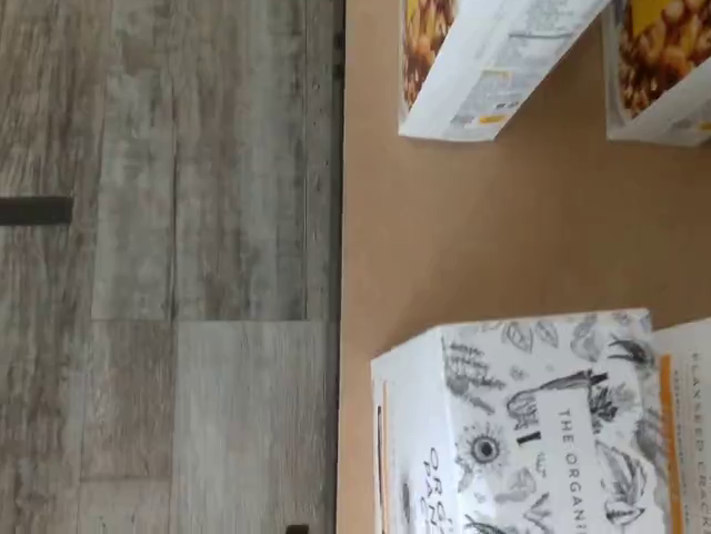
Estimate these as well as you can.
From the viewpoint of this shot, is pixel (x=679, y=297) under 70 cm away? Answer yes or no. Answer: Yes.
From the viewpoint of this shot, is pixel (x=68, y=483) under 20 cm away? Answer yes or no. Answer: No.
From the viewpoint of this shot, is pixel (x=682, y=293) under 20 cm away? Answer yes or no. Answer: No.
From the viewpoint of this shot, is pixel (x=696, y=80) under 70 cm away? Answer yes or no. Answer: Yes.
